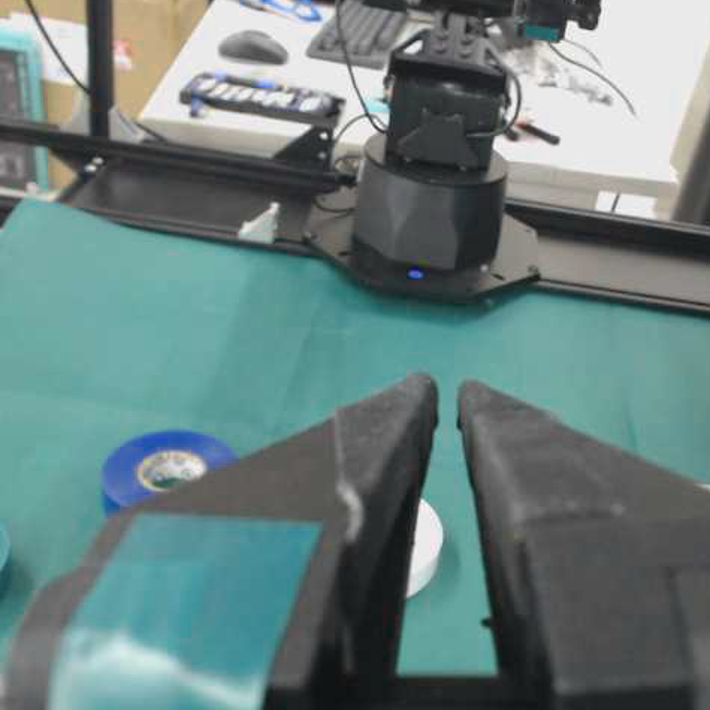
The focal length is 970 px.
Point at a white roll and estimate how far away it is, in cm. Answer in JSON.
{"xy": [428, 540], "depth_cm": 51.9}
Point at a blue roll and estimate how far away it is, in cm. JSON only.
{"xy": [132, 461], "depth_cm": 53.7}
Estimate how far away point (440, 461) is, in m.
0.61
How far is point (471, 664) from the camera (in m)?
0.48
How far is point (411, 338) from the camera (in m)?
0.74
